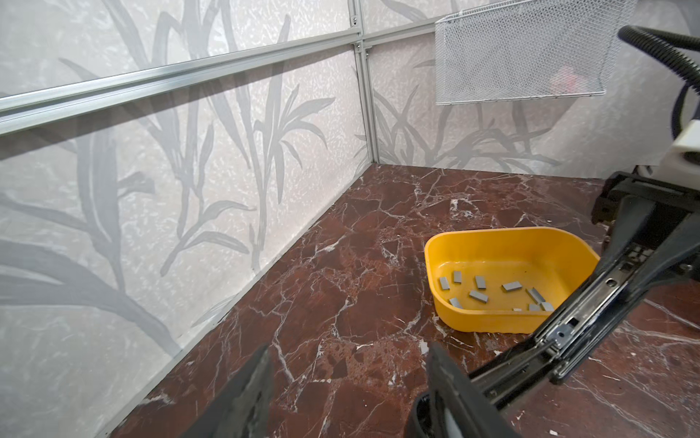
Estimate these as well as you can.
### If this image were spun half a turn, would the gripper appear right of the staples?
A: no
B: yes
B

### Suppose the lens faces north horizontally: is the staples more to the west or east of the image centre?
A: east
B: west
A

